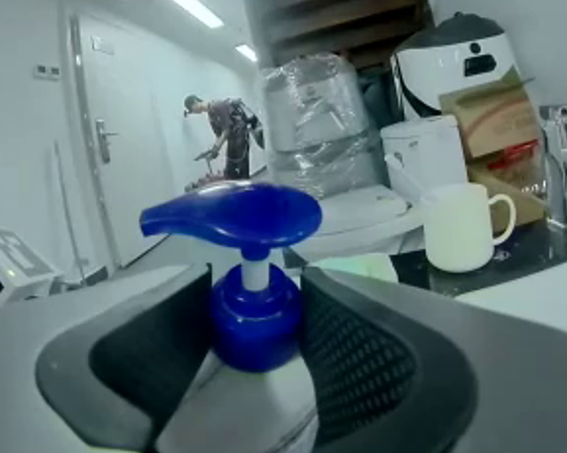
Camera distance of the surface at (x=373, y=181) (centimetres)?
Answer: 135.2 cm.
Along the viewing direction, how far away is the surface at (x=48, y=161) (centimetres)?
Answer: 152.2 cm.
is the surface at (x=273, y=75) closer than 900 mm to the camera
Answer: No.
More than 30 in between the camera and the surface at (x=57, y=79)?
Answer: Yes.
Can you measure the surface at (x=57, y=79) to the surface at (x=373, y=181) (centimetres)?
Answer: 208.8 cm.
